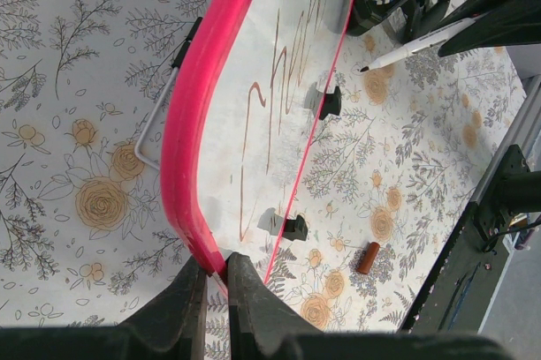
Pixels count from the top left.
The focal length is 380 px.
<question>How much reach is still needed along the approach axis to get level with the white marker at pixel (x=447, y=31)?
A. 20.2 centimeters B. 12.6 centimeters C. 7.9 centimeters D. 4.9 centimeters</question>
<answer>A</answer>
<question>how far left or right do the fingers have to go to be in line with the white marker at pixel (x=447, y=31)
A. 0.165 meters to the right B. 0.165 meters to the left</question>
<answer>A</answer>
